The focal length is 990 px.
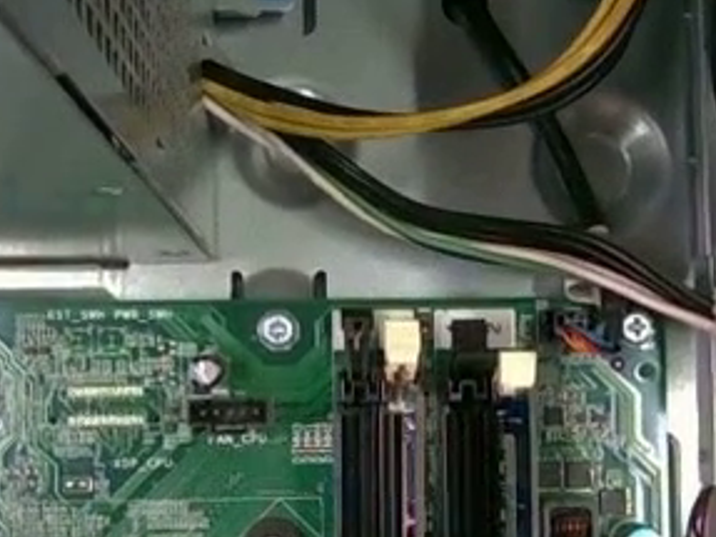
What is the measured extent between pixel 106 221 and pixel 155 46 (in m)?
0.033

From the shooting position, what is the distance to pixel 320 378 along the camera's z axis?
7.76 inches

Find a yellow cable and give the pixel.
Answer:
[570,58]

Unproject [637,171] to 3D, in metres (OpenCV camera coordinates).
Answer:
(0.060, -0.021, 0.215)

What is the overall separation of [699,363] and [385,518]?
0.075 m

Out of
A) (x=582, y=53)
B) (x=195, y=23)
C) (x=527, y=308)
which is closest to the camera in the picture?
(x=582, y=53)

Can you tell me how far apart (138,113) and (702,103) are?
0.448ft

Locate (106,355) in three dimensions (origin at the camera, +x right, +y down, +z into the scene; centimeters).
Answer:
(-5.0, 1.8, 19.6)

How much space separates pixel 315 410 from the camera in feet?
0.645

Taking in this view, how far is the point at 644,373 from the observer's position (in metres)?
0.201

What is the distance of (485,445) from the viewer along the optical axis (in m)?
0.185

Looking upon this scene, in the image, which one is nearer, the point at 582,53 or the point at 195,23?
the point at 582,53

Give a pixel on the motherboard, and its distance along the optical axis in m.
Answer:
(113, 433), 0.194 m

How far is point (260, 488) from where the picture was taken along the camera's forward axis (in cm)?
19.4

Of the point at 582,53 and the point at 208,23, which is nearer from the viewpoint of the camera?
the point at 582,53

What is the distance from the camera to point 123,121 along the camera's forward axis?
0.367 ft

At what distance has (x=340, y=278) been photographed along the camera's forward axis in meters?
0.209

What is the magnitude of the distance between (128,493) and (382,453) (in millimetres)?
51

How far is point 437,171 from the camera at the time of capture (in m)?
0.213
